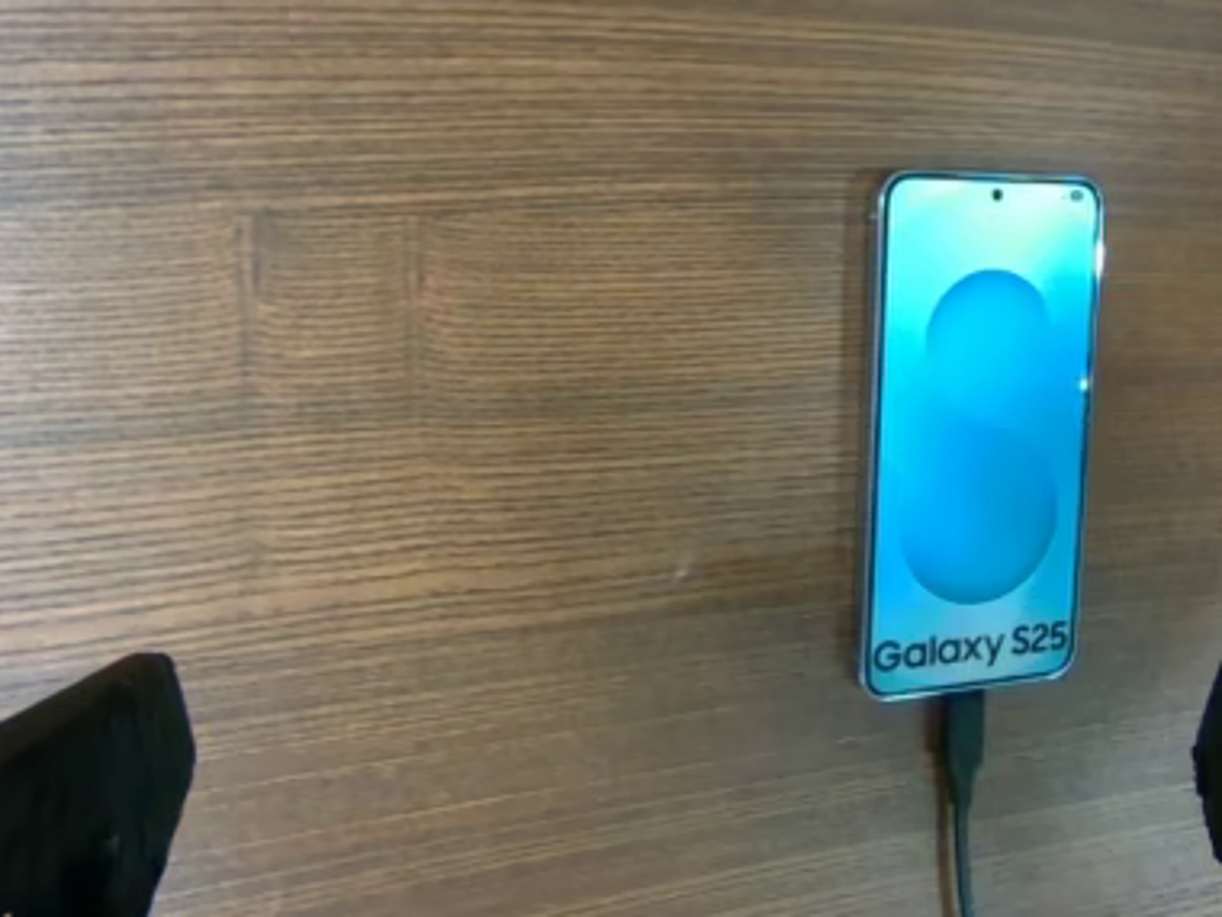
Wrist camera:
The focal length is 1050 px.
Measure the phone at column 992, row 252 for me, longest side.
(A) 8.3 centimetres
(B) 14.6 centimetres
B
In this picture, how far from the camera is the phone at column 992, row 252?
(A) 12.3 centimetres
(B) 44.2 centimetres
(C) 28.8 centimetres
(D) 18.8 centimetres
C
